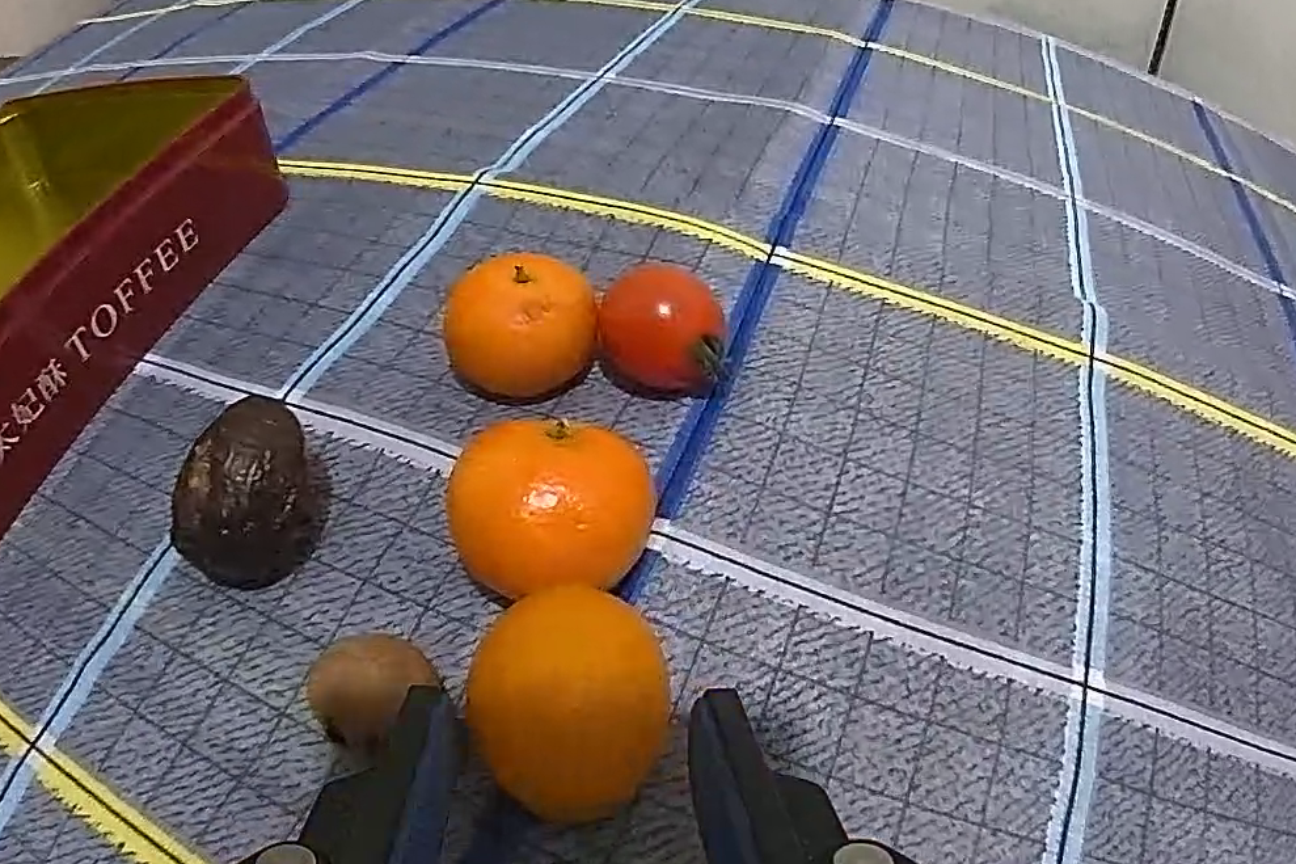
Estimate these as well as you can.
the small red fruit at pixel (658,320) width: 3.0 centimeters
width of the orange at pixel (571,681): 3.4 centimeters
the small red fruit at pixel (658,320) camera range: 18.4 centimeters
deeper of the dark brown fruit at pixel (250,497) and the orange at pixel (571,681): the dark brown fruit
